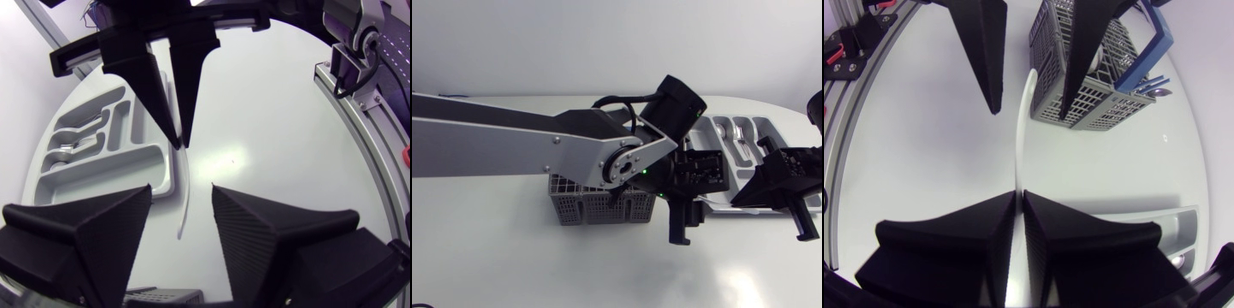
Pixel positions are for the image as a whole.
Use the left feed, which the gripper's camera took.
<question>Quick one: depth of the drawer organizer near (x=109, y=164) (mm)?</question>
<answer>~322 mm.</answer>
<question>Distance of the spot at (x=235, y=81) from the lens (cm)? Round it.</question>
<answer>~36 cm.</answer>
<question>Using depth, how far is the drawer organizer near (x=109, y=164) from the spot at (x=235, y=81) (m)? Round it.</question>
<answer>~0.29 m.</answer>
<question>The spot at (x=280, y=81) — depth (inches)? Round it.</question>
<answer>~13 in.</answer>
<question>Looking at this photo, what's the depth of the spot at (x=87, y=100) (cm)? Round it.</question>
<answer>~42 cm.</answer>
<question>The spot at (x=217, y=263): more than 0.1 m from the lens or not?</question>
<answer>Yes.</answer>
